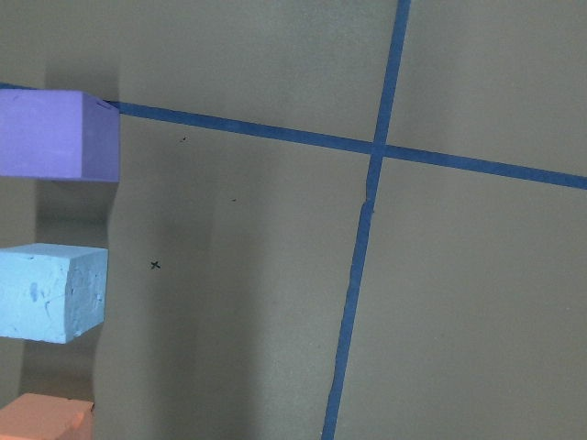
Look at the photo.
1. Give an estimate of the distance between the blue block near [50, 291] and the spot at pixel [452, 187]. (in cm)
31.3
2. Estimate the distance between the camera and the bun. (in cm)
bun not found
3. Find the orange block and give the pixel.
[45, 416]
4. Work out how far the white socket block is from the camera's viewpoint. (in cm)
white socket block not visible
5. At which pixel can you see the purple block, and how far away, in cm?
[54, 135], 29.0 centimeters
